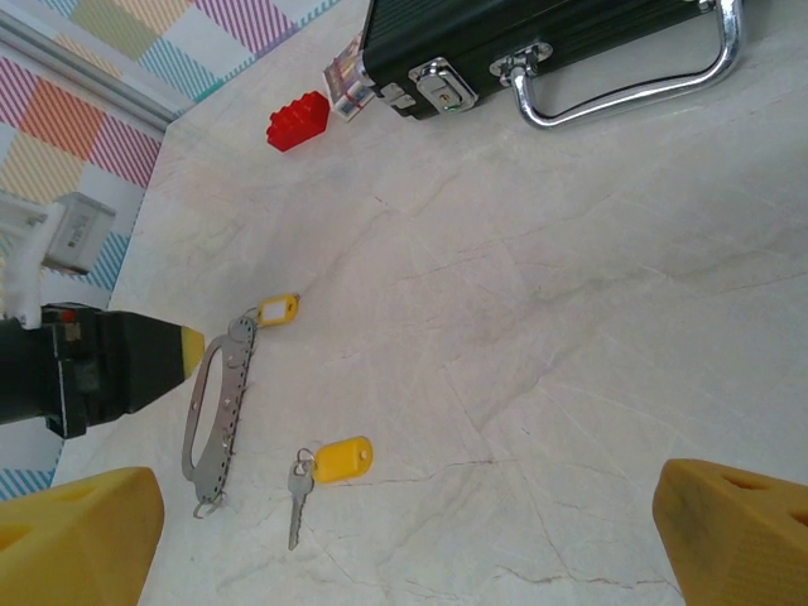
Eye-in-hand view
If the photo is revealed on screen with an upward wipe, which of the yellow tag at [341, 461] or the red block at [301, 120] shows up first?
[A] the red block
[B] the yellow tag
[B]
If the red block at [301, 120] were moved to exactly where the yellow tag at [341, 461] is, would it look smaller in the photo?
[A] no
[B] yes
[A]
